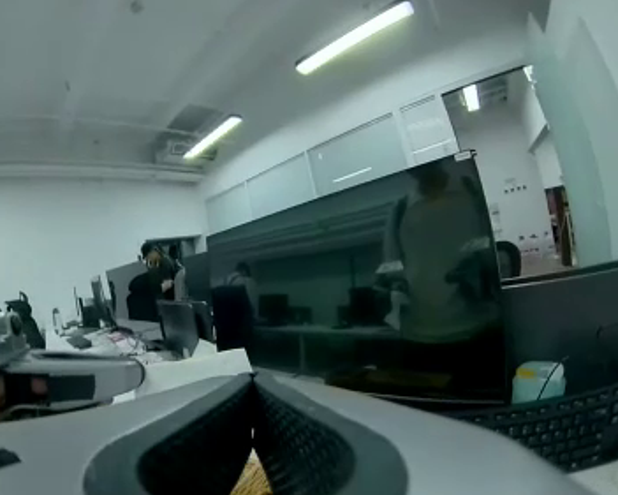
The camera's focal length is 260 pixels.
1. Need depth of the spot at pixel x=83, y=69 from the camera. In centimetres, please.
Approximately 180.3 centimetres
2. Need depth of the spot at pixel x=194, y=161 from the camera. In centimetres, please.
Approximately 428.9 centimetres
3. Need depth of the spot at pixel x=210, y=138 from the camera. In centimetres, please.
Approximately 313.0 centimetres
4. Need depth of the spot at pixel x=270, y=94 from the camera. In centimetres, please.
Approximately 346.1 centimetres
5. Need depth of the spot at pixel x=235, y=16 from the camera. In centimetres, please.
Approximately 216.3 centimetres
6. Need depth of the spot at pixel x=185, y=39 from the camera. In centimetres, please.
Approximately 221.1 centimetres
